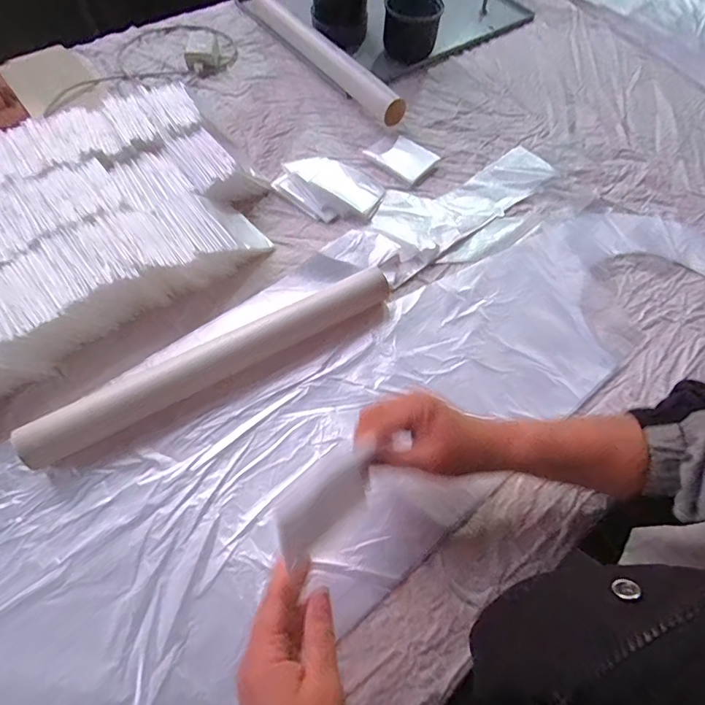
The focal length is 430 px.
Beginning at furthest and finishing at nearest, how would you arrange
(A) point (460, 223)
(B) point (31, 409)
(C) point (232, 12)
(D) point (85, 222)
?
(C) point (232, 12) → (A) point (460, 223) → (D) point (85, 222) → (B) point (31, 409)

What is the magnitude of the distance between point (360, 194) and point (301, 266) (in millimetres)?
134

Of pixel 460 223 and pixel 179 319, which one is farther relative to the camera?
pixel 460 223

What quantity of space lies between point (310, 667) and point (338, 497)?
0.336 ft

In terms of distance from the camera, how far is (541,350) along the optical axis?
0.456 metres

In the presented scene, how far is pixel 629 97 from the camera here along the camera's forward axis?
663 mm

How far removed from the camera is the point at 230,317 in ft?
1.493

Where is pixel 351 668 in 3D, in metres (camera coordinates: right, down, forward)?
(-0.001, 0.239, 0.323)

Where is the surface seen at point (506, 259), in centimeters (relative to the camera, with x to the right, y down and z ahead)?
(18.2, -11.0, 50.6)

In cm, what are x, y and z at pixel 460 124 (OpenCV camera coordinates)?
(15.7, -33.3, 62.4)

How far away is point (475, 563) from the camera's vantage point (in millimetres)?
359

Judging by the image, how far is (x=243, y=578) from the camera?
34.2 cm

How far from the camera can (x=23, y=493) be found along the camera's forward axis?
0.362 meters

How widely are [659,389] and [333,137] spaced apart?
0.513 metres

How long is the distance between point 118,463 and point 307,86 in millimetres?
589

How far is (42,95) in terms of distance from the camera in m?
0.594

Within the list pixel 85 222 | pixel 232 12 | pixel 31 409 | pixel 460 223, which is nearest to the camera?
pixel 31 409

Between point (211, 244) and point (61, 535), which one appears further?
point (211, 244)

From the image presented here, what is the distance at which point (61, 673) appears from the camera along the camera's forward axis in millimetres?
307

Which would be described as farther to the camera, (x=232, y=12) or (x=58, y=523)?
(x=232, y=12)

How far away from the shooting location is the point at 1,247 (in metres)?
0.413

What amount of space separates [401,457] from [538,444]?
0.108 metres

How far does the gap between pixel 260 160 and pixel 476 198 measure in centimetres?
29.0
